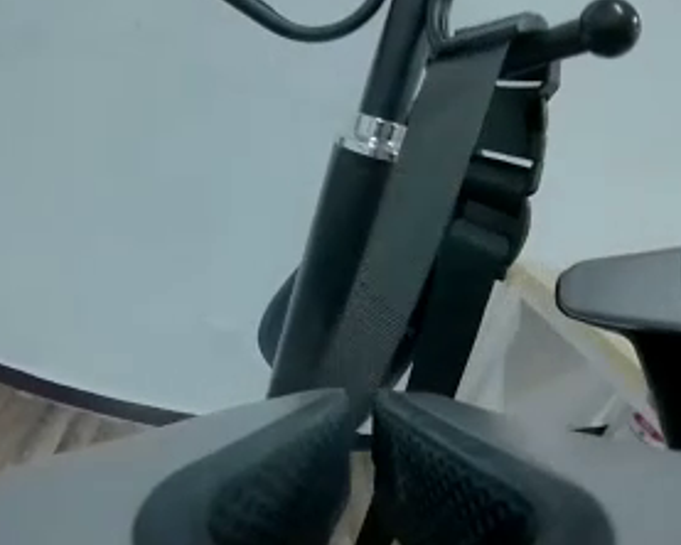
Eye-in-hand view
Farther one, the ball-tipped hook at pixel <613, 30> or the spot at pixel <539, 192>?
the spot at pixel <539, 192>

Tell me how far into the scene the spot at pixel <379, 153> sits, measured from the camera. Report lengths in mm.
212 mm

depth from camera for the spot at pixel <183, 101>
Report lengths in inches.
26.7 in

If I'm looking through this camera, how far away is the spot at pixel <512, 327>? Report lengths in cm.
105.4 cm

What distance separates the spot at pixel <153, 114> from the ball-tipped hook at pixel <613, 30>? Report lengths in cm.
79.7 cm

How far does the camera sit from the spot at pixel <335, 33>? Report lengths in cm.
19.5 cm

